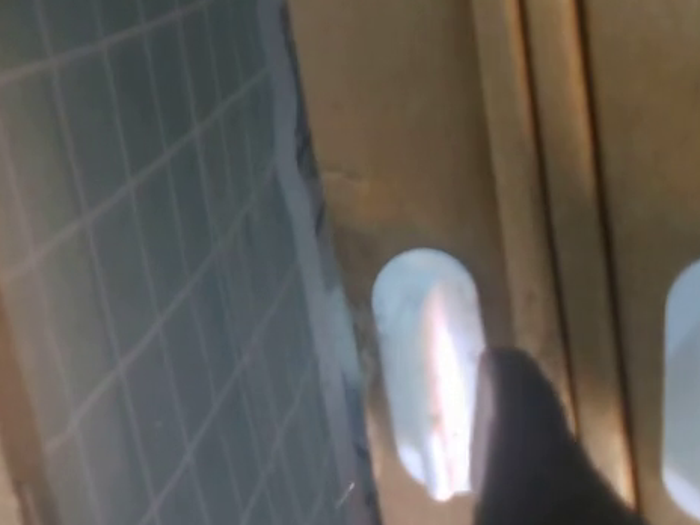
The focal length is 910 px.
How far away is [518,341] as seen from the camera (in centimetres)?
13.5

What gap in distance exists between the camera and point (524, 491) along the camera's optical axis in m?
0.07

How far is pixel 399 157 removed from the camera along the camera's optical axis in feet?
0.44

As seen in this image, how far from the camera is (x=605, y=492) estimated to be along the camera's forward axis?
7.3 cm

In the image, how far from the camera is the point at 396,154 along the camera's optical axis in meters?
0.13

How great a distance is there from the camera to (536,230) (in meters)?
0.13

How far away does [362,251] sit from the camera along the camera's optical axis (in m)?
0.14

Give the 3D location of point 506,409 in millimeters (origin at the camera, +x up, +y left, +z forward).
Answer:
(-15, -15, 92)

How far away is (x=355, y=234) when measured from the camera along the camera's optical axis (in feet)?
0.46

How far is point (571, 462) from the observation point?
7.9 centimetres

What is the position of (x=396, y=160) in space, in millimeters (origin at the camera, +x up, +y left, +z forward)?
(15, -7, 134)
